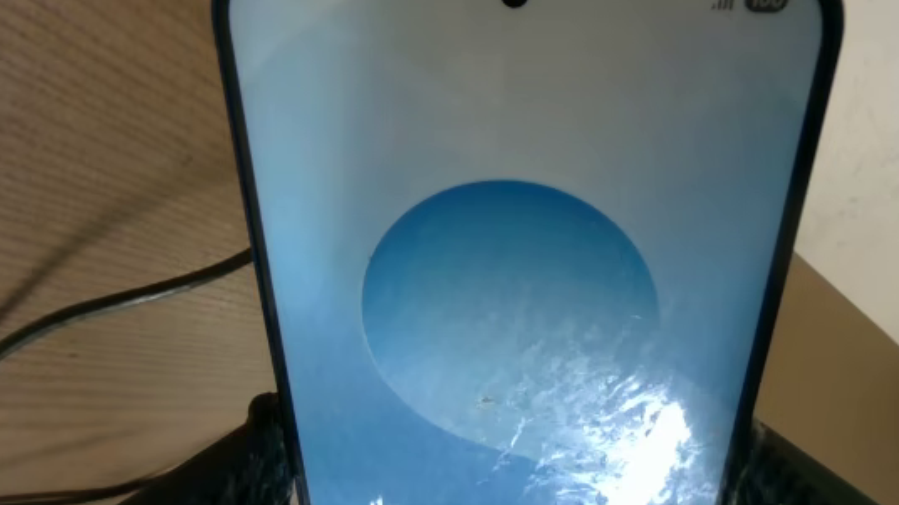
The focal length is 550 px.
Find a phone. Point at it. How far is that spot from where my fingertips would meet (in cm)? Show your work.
Where the fingertips would meet: at (513, 448), depth ~ 9.5 cm
Phone: at (527, 119), depth ~ 7.0 cm
Ahead = object depth - fingertip depth = 7.0 - 9.5 = -2.5 cm
Right of the fingertips ~ 0.2 cm
Down from the fingertips ~ -5.1 cm
Straight-line distance = sqrt(ahead**2 + right**2 + down**2) = sqrt((-2.5)**2 + 0.2**2 + (-5.1)**2) = 5.7 cm
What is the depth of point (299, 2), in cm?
6.6
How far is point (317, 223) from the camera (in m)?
0.077
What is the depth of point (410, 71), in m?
0.068
